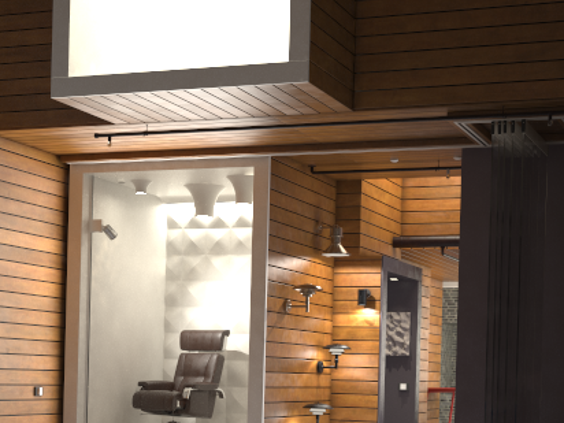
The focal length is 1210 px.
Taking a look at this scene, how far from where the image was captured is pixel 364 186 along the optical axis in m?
12.3

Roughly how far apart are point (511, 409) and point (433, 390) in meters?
7.22

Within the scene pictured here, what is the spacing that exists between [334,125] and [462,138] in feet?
4.11

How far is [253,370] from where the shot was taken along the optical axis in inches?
415

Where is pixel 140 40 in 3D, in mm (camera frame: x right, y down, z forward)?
(-1128, -1348, 10027)

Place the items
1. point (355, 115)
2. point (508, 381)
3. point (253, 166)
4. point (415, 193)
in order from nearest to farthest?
point (508, 381) < point (355, 115) < point (253, 166) < point (415, 193)

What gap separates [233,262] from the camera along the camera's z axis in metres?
12.6

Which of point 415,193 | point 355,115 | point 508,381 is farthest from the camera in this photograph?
point 415,193

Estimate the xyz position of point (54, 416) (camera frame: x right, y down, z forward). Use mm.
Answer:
(-2107, 1889, 11123)

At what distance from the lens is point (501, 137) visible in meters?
8.97

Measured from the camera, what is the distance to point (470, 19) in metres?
8.89

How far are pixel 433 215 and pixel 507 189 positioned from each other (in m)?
4.40

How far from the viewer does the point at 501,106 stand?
28.9 feet

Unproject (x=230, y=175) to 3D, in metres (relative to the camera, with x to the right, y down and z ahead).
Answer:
(-0.47, -0.32, 11.30)

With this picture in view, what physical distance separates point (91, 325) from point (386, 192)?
11.7 ft

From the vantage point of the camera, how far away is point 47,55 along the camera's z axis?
1023cm

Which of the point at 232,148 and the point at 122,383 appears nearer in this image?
the point at 232,148

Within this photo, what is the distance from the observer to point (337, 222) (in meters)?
12.3

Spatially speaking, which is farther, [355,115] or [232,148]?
[232,148]

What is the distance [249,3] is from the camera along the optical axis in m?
10.5

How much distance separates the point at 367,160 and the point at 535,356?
2.70m

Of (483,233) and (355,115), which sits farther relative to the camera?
(483,233)

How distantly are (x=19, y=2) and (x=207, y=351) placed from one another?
383 centimetres
